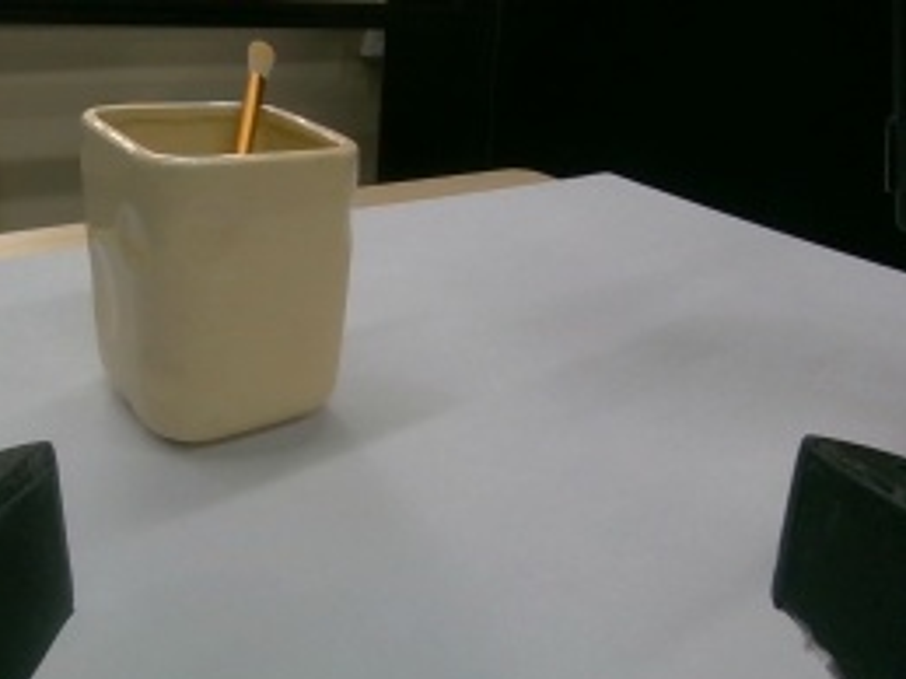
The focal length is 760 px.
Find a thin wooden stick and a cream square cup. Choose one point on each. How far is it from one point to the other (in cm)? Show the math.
Thin wooden stick: at (253, 96), depth ~ 30.2 cm
Cream square cup: at (211, 264), depth ~ 24.8 cm
Offset in the image plane ~ 7.9 cm
Depth offset = 30.2 - 24.8 = 5.4 cm
Total distance = sqrt(offset in the image plane**2 + depth offset**2) = sqrt(7.9**2 + 5.4**2) = 9.6 cm
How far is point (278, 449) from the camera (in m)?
0.296
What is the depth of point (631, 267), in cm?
50.5
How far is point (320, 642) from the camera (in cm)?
21.9
